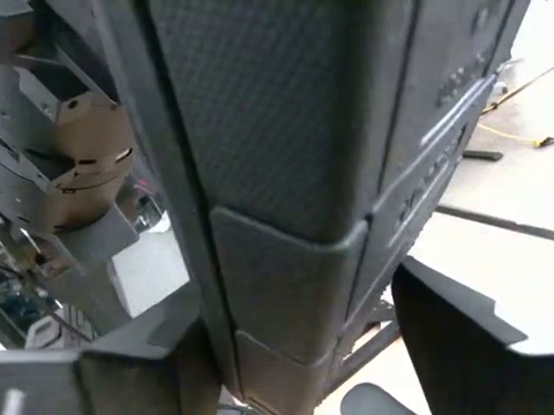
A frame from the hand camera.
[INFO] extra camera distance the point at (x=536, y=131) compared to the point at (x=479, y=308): 2.692 m
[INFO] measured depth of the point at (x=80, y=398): 0.036 m
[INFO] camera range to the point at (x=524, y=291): 1.565 m
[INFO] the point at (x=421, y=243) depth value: 2.185 m
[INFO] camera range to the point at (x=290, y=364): 0.075 m
